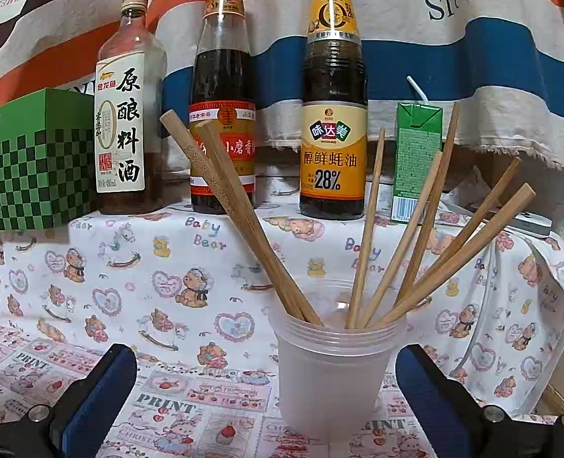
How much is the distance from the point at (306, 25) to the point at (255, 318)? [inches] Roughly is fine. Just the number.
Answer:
11
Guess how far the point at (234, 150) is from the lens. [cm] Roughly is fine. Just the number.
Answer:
27
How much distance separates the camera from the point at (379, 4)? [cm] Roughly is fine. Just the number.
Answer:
25
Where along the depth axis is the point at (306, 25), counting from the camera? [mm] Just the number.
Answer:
252
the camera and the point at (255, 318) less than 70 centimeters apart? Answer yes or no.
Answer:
yes
